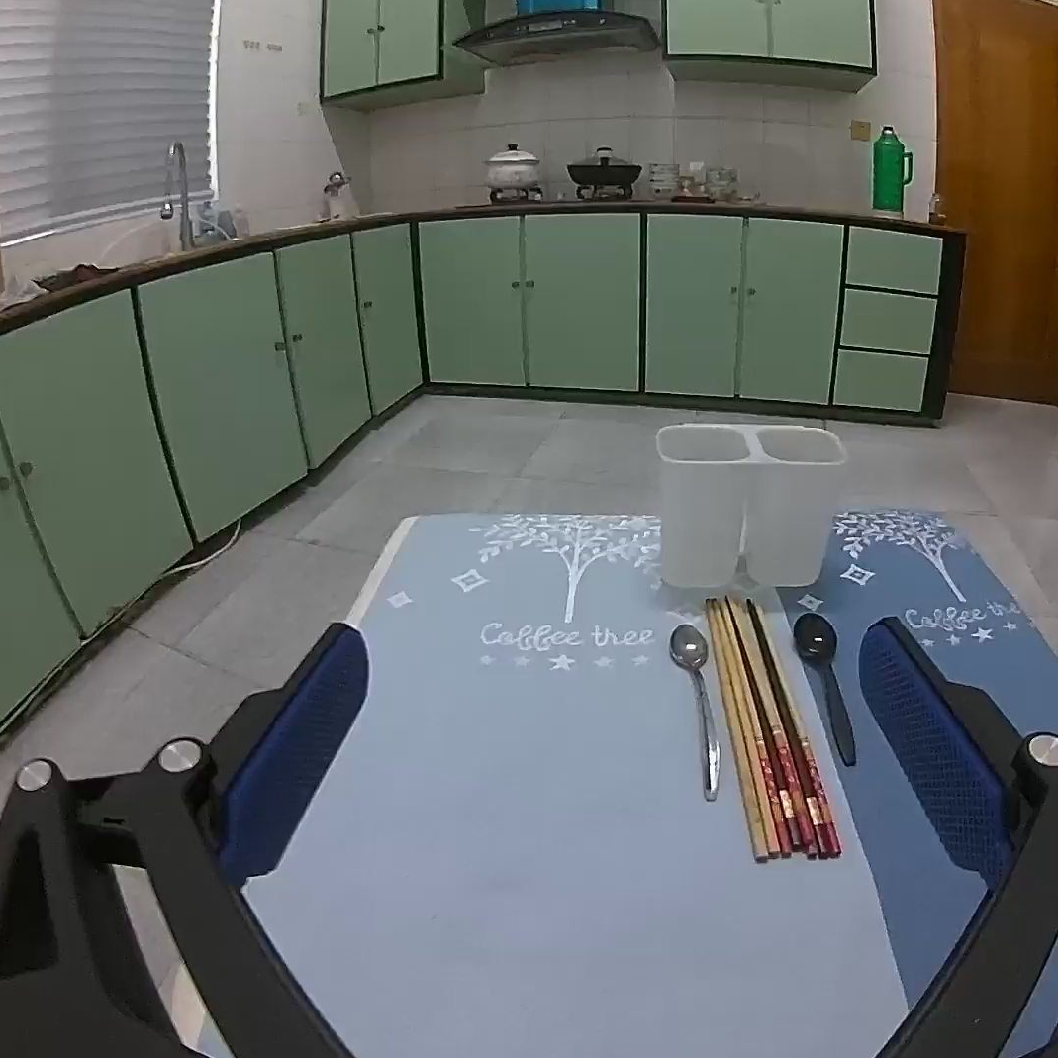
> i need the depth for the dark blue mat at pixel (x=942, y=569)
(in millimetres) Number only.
507
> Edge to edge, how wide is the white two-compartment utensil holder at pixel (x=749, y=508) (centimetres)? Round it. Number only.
14
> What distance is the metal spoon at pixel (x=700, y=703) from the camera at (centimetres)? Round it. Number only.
38
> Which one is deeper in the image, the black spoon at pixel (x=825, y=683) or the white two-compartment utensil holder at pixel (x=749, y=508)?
white two-compartment utensil holder
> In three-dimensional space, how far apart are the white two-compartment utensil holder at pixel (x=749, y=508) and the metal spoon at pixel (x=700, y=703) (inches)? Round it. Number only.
6
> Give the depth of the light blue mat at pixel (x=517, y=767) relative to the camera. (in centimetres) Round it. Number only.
33
